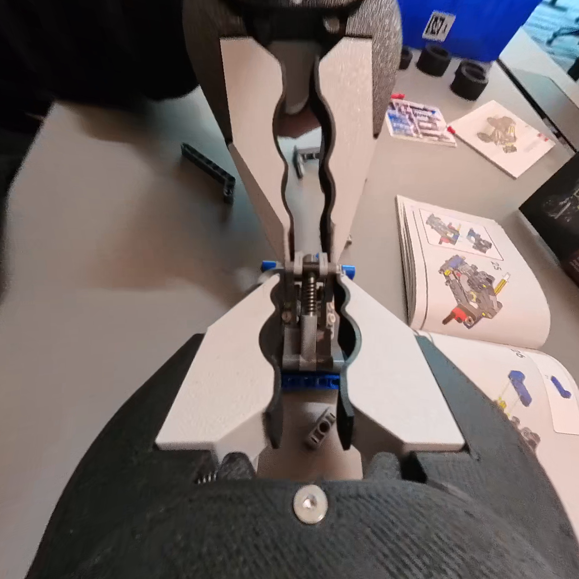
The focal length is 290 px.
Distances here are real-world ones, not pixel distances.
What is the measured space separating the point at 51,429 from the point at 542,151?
0.537 meters

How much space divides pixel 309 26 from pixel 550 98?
559mm

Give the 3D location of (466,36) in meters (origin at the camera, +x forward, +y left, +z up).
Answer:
(0.450, -0.278, 0.390)

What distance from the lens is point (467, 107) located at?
38.9 centimetres

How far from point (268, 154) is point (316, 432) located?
0.139 metres

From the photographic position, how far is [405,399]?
6.9 cm

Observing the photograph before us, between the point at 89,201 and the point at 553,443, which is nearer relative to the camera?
the point at 553,443

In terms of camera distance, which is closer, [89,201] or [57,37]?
[89,201]

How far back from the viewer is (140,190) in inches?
8.76

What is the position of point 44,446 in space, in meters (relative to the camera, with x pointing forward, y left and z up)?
(0.135, 0.109, -0.072)

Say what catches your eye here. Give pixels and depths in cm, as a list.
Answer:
- black angled beam (208,171): 23.8 cm
- assembly (307,349): 13.2 cm
- small grey connector (320,432): 14.7 cm
- leaflet (503,137): 35.7 cm
- sticker sheet (417,122): 34.4 cm
- open instruction booklet (469,275): 20.9 cm

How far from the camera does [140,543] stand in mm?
45

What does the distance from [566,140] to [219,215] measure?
50.3 cm

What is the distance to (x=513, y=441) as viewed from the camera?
2.29 inches

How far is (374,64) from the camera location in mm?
132

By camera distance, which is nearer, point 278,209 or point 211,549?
point 211,549

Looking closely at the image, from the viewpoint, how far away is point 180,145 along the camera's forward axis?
254mm

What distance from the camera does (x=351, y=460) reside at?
148mm
